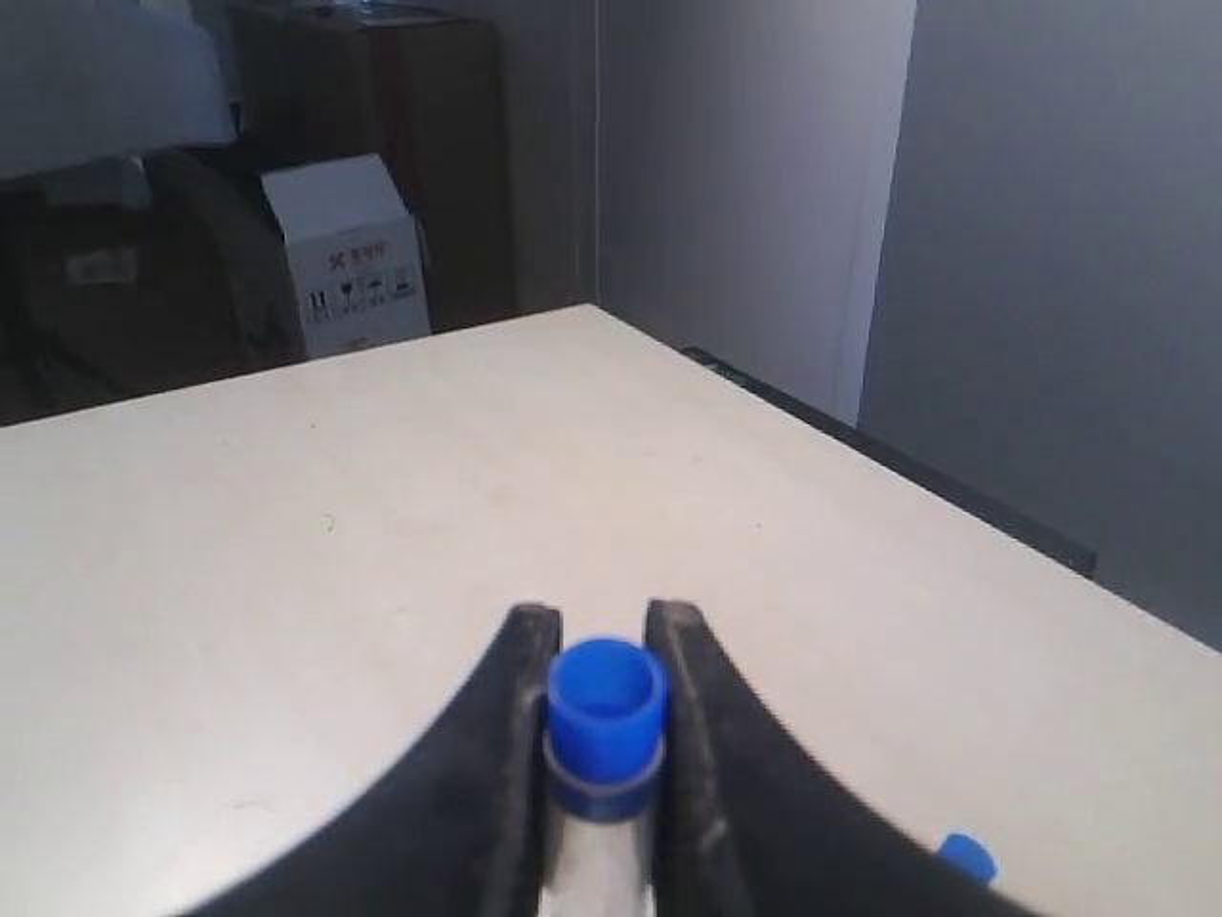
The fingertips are 8.4 inches off the tabletop.
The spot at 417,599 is 0.0 inches above the tabletop.
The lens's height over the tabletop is 11.7 inches.
